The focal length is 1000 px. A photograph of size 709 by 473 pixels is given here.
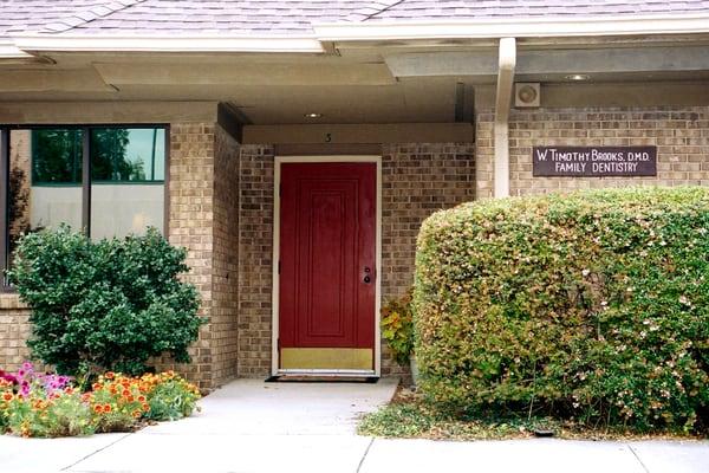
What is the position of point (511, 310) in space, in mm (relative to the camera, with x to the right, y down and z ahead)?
(1135, 535, 7277)

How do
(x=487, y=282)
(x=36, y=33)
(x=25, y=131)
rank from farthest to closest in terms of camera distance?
(x=25, y=131)
(x=36, y=33)
(x=487, y=282)

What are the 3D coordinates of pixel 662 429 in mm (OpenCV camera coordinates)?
(2241, 1407, 7312)

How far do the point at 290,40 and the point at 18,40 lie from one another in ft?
7.70

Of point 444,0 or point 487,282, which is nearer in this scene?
point 487,282

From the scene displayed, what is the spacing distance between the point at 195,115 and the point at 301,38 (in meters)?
2.03

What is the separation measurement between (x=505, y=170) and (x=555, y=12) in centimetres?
147

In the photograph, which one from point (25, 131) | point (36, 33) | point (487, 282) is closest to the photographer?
point (487, 282)

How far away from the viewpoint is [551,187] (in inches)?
361

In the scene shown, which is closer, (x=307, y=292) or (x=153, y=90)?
(x=153, y=90)

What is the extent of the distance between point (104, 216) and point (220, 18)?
2.50 metres

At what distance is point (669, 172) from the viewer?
9133 mm

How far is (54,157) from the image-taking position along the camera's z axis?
10.4 m

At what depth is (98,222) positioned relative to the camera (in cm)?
1034

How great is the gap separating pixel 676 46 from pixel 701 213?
6.61 ft

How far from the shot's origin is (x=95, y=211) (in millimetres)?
10336

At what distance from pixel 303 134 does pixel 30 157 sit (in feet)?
10.0

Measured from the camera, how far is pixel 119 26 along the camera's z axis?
898 cm

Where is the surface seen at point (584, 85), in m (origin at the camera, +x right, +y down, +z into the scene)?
(2.11, -1.38, 9.20)

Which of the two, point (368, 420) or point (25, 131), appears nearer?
point (368, 420)

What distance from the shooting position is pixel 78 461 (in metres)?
6.32

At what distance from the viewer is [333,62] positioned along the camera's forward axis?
30.3 feet

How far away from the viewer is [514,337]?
724cm
